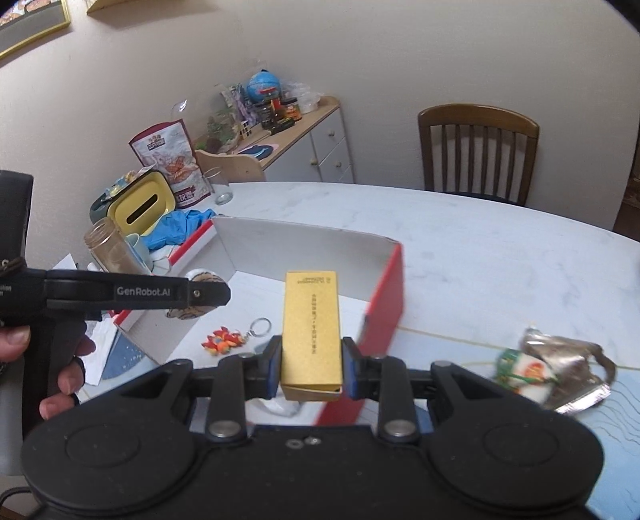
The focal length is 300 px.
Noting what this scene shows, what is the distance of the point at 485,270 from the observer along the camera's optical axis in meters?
0.37

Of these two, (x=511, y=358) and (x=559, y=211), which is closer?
(x=511, y=358)

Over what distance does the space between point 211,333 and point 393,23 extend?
109.6cm

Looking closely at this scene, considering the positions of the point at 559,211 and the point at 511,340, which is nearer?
the point at 511,340

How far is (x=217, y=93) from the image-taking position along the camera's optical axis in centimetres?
86.1

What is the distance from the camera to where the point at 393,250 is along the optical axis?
0.906ft

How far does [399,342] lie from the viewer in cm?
32.9

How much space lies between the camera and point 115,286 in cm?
12.4

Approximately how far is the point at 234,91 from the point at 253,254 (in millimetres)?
868

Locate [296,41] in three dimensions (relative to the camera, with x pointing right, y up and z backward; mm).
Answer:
(-70, 913, -908)

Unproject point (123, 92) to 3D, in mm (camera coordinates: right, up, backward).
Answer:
(-546, 518, -605)

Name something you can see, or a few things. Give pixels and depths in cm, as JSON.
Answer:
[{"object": "keychain", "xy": [232, 338], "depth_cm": 37.1}, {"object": "white table", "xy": [499, 248], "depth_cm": 38.7}, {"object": "upright yellow carton", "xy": [312, 324], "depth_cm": 14.1}]

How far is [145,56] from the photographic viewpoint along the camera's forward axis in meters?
0.61

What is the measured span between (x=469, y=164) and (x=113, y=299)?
1.17m

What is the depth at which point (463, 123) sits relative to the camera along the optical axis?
0.85 m

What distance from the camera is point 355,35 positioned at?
2.697 feet

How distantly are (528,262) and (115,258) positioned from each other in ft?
2.03

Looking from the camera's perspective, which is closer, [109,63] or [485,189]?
[109,63]
